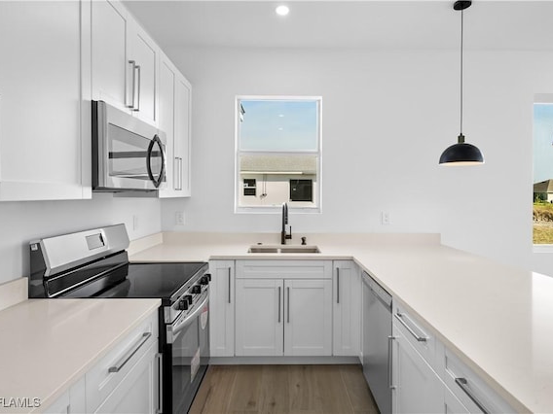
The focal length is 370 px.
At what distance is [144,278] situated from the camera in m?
2.05

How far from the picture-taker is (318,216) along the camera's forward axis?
3.38 meters

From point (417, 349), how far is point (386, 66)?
2.64 m

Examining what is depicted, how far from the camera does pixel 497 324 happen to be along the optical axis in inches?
48.8

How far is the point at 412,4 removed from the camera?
255 cm

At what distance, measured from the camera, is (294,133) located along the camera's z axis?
3478 millimetres

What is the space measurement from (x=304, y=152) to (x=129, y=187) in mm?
1900

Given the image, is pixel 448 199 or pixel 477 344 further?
pixel 448 199

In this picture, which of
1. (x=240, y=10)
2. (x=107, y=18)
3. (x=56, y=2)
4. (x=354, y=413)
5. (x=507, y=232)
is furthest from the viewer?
(x=507, y=232)

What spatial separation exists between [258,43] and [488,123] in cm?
219

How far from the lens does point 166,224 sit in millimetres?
3370

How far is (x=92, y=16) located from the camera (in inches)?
63.9

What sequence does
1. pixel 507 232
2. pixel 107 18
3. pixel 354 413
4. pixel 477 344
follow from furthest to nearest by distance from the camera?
pixel 507 232 → pixel 354 413 → pixel 107 18 → pixel 477 344

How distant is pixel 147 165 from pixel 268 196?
153 cm

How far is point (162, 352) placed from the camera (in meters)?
1.68

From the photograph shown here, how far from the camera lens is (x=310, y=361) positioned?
2.85m

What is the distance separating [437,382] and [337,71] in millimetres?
2757

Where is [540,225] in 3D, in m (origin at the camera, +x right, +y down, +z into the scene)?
(2.54, 0.18, 3.51)

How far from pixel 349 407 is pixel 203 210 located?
6.46 feet

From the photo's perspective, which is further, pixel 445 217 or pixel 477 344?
pixel 445 217

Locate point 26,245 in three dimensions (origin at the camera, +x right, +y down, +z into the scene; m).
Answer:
(-1.09, 0.17, 1.64)

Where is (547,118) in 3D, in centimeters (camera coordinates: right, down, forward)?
(257, -84, 346)
